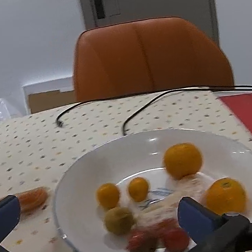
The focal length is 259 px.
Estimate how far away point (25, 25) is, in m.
1.61
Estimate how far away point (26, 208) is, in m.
0.28
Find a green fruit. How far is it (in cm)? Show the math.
Pixel: (117, 219)
Edges: (105, 227), (133, 216)
Apparent size = √((133 - 105)² + (227 - 216)²) = 30 px
True size ≈ 2.7 cm
Distance = focal length × true size / apparent size = 259 × 2.7 / 30 = 23.3 cm
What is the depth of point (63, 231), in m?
0.20
